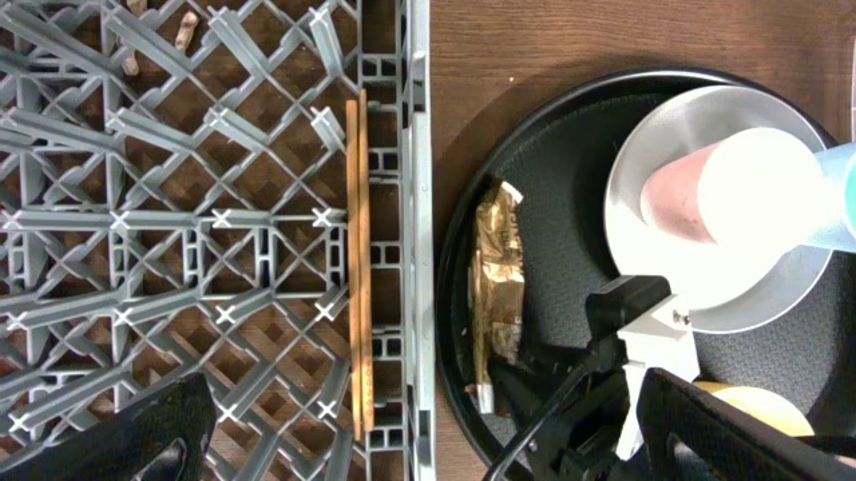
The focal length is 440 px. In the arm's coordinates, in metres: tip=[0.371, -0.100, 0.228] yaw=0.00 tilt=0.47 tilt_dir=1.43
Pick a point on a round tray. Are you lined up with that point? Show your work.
Round tray: pixel (789, 358)
Where the gripper would land: (406, 298)
Offset right in the image ≈ 0.319 m
Offset up in the image ≈ -0.058 m
Image right, in the arm's axes = (cos(yaw), sin(yaw)) = (cos(0.00), sin(0.00)) = (1.000, 0.000)
Image up, in the arm's axes = (-sin(yaw), cos(yaw)) = (0.000, 1.000)
Move = offset right × image right + offset up × image up = 0.319 × (1.000, 0.000) + (-0.058) × (0.000, 1.000) = (0.319, -0.058) m
Target = tip + move = (0.371, -0.100) + (0.319, -0.058) = (0.690, -0.158) m
Distance to move = √(0.319² + (-0.058)²) = 0.324 m
Lined up (within 0.02 m)? 0.324 ≥ 0.02, so no
